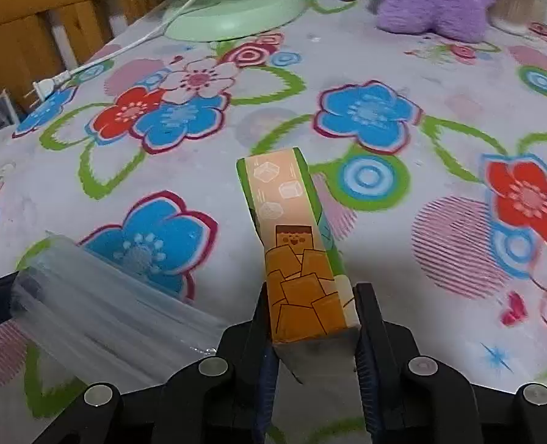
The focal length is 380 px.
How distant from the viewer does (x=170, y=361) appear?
12.3 cm

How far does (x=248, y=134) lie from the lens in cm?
25.0

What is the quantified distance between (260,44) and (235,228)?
0.220 meters

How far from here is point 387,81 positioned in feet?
0.905

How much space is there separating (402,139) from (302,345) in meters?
0.179

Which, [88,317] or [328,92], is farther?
[328,92]

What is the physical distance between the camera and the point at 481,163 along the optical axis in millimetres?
211

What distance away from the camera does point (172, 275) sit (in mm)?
188

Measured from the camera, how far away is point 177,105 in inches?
11.12

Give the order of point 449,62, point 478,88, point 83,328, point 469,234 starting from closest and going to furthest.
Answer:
point 83,328 → point 469,234 → point 478,88 → point 449,62

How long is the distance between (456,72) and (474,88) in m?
0.028

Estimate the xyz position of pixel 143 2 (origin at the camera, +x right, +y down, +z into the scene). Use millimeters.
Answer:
(-208, -326, 477)

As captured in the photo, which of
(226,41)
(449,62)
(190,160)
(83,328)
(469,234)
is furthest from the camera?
(226,41)

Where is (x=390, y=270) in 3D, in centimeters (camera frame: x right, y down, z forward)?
(5.6, 2.4, 17.6)

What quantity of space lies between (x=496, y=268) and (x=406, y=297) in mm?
52

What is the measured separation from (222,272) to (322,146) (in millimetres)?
104

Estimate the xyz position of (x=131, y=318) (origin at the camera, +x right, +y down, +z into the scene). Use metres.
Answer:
(-0.053, 0.036, 0.130)

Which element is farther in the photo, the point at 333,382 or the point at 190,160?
the point at 190,160

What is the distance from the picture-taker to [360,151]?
228mm

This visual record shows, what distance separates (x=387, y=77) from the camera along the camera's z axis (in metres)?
0.280

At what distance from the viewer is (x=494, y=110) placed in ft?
0.802

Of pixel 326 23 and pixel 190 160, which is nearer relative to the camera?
pixel 190 160

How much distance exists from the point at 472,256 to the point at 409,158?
77 mm
